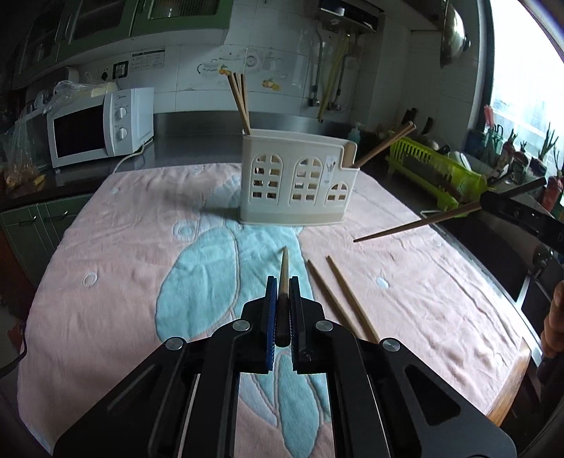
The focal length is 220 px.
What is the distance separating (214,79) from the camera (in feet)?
2.711

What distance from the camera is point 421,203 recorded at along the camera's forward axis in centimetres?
62.7

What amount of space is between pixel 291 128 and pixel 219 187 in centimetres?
80.5

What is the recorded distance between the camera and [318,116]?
1.102 m

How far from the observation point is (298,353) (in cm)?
6.9

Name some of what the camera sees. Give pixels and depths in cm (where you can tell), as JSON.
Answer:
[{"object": "white microwave", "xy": [102, 127]}, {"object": "wooden chopstick", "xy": [284, 267]}, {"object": "green dish rack", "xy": [437, 169], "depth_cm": 61.2}, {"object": "pink towel", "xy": [123, 246], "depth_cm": 25.4}, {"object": "cream utensil holder", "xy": [300, 183], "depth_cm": 32.5}]

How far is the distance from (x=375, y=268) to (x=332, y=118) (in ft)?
3.546

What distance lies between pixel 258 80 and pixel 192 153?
0.566m

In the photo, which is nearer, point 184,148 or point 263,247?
point 263,247

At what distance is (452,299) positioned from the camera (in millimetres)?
260

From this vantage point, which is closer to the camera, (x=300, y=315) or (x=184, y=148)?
(x=300, y=315)

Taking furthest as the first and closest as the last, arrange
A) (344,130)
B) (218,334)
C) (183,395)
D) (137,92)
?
(344,130) → (137,92) → (218,334) → (183,395)

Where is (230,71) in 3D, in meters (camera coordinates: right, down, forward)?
(-0.262, -0.752, 0.828)

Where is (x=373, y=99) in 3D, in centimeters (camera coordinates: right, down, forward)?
(48.2, -69.6, 96.5)

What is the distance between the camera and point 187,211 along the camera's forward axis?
35.3 centimetres

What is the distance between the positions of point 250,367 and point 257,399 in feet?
0.409

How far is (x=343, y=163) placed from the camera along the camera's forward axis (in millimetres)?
362

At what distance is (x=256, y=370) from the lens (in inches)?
2.62
